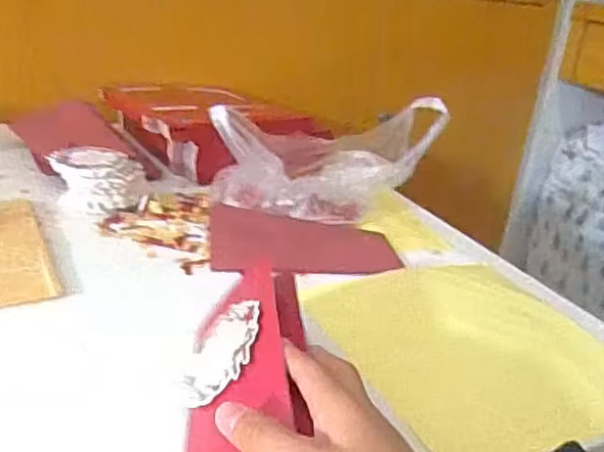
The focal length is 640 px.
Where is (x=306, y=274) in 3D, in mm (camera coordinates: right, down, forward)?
(4, 44, 570)

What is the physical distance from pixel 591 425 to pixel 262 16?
3.746 feet

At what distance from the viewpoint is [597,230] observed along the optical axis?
1.333 meters

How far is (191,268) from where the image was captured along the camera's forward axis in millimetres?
556

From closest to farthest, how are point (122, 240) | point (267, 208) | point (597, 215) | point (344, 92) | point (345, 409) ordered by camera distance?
1. point (345, 409)
2. point (122, 240)
3. point (267, 208)
4. point (597, 215)
5. point (344, 92)

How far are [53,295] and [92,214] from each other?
0.474 ft

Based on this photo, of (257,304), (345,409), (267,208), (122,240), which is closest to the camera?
(345,409)

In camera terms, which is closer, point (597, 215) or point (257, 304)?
point (257, 304)

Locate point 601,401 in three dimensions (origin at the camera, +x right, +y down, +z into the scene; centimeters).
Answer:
(21.0, 12.3, 44.7)

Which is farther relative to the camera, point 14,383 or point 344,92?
point 344,92

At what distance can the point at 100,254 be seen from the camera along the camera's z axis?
557mm

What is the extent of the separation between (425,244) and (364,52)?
0.884 metres

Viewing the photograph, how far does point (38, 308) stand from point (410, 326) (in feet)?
0.933

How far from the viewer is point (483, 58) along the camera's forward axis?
4.598ft

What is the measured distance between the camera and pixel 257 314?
1.237ft

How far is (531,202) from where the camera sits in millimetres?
1441

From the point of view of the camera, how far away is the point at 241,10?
4.399 feet

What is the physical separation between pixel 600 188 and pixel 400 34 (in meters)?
0.539

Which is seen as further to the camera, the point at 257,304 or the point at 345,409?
the point at 257,304

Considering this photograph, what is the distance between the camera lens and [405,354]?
487mm

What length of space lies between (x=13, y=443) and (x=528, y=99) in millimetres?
1304

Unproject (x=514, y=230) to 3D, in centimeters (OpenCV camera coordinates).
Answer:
(48.9, 1.1, 146.7)

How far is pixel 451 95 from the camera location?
1.454 meters
